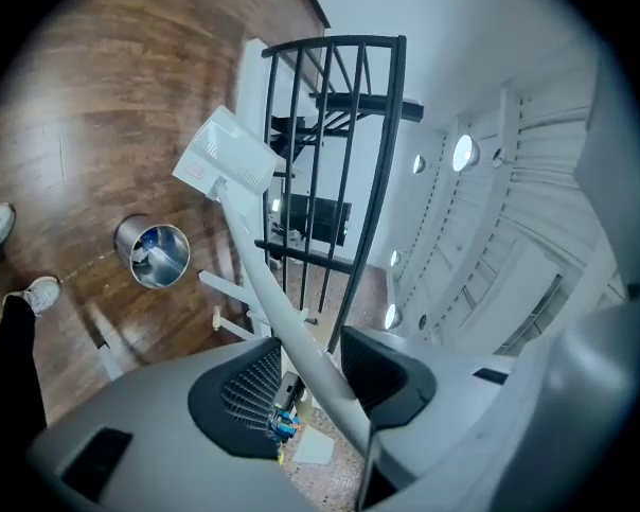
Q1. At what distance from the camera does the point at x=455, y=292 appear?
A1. Estimated at 2.42 metres.

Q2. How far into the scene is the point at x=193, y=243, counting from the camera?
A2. About 0.83 metres.

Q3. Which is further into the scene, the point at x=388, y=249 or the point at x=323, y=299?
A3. That's the point at x=388, y=249.

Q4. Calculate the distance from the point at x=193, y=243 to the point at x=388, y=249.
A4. Estimated: 5.96 metres.

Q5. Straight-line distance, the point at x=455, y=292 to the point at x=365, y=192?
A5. It's about 4.04 metres.

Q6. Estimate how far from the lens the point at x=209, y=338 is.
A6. It's roughly 1.11 metres from the lens.

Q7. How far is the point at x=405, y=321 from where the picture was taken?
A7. Roughly 4.30 metres.

